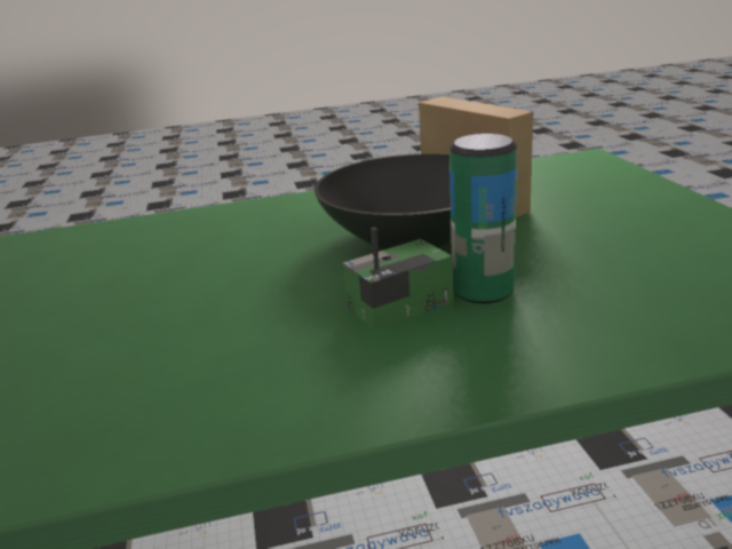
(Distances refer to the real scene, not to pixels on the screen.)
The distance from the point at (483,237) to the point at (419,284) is 6.4 cm.
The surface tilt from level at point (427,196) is 43°.
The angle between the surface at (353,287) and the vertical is 0°.
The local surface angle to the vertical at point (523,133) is 0°.
